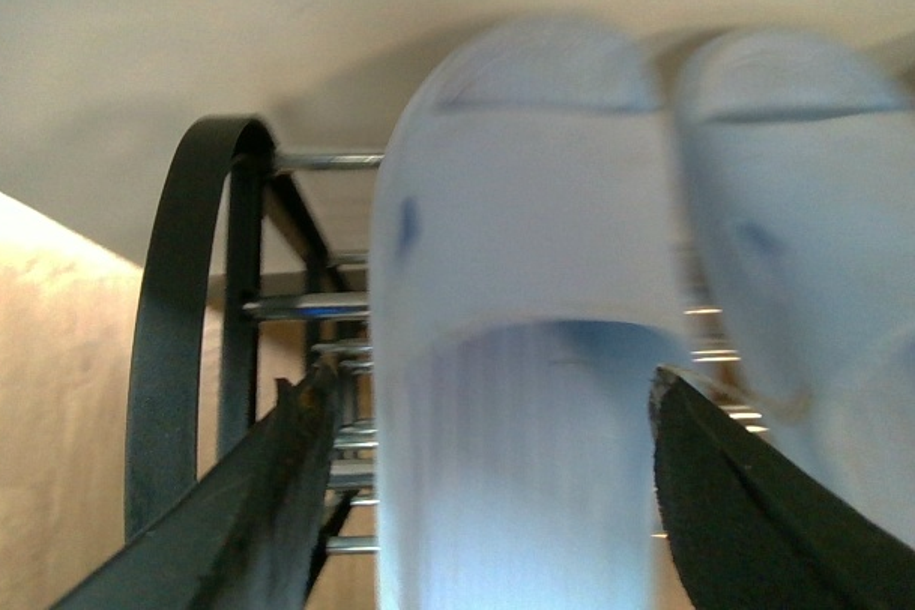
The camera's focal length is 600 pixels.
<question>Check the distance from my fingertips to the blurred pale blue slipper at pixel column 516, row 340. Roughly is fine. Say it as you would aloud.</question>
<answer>Four inches</answer>
